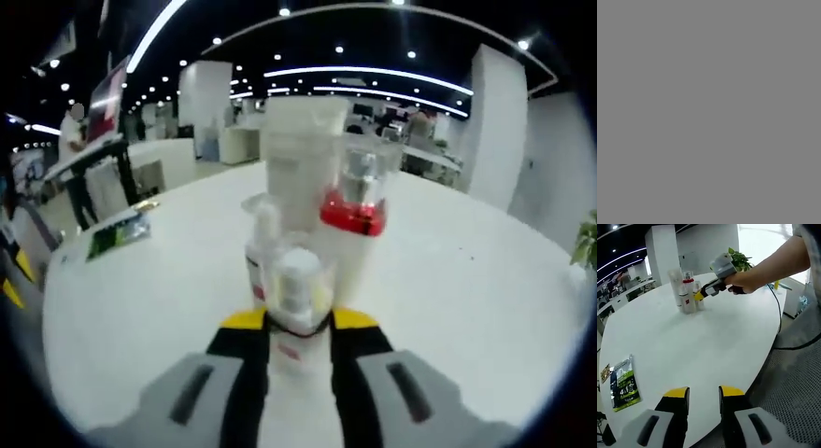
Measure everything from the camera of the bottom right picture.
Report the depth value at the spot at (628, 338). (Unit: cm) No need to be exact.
30 cm
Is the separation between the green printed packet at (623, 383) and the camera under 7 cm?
No
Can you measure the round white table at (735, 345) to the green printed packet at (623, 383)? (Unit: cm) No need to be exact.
33 cm
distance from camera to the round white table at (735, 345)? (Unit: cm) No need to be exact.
25 cm
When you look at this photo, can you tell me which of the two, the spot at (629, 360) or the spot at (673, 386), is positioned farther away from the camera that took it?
The spot at (629, 360)
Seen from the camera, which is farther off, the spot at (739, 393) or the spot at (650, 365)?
The spot at (650, 365)
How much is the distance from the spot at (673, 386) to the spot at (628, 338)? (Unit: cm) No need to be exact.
30 cm
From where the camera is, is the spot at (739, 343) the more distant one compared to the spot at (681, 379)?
Yes
